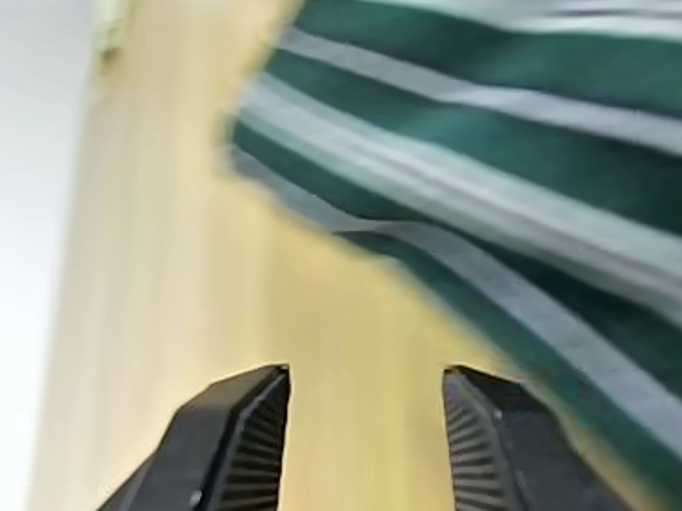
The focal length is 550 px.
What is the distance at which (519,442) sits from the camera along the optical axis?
2.55 inches

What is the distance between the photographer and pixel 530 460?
0.204 feet

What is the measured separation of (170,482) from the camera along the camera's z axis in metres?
0.061

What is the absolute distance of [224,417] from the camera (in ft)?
0.234

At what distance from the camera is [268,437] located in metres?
0.081
